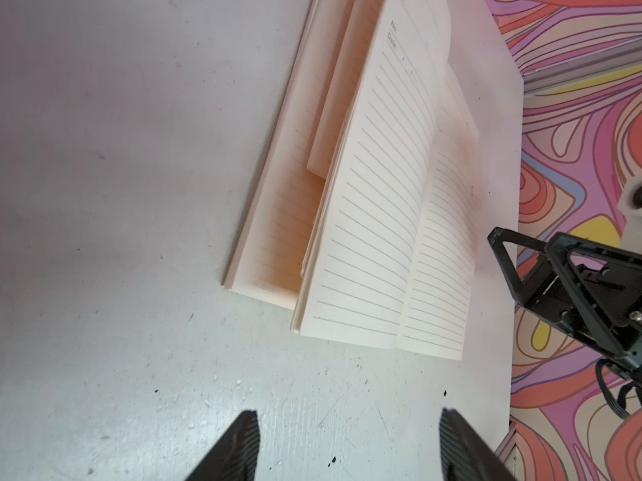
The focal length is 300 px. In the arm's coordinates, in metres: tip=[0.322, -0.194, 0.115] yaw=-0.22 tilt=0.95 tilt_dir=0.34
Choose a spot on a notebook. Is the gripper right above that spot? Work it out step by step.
Notebook: at (358, 245)
Going straight down, the gripper lands at: (201, 355)
Gap right in the picture ≈ 0.072 m
Gap up in the picture ≈ 0.054 m
Picture right, in the arm's axes = (cos(yaw), sin(yaw)) = (cos(-0.22), sin(-0.22)) = (0.976, -0.218)
Picture up, in the arm's axes = (-sin(yaw), cos(yaw)) = (0.218, 0.976)
Move = gap right * picture right + gap up * picture up = 0.072 * (0.976, -0.218) + 0.054 * (0.218, 0.976) = (0.082, 0.037) m
New position = tip + move = (0.322, -0.194) + (0.082, 0.037) = (0.404, -0.157) m
Distance to move = sqrt(0.082^2 + 0.037^2) = 0.090 m
Lined up (within 0.02 m)? 0.090 >= 0.02, so no
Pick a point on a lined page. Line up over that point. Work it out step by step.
Lined page: at (442, 267)
Going straight down, the gripper lands at: (201, 355)
Gap right in the picture ≈ 0.275 m
Gap up in the picture ≈ 0.030 m
Picture right, in the arm's axes = (cos(yaw), sin(yaw)) = (cos(-0.22), sin(-0.22)) = (0.976, -0.218)
Picture up, in the arm's axes = (-sin(yaw), cos(yaw)) = (0.218, 0.976)
Move = gap right * picture right + gap up * picture up = 0.275 * (0.976, -0.218) + 0.030 * (0.218, 0.976) = (0.275, -0.031) m
New position = tip + move = (0.322, -0.194) + (0.275, -0.031) = (0.597, -0.225) m
Distance to move = sqrt(0.275^2 + (-0.031)^2) = 0.277 m
Already lined up (within 0.02 m)? 0.277 >= 0.02, so no
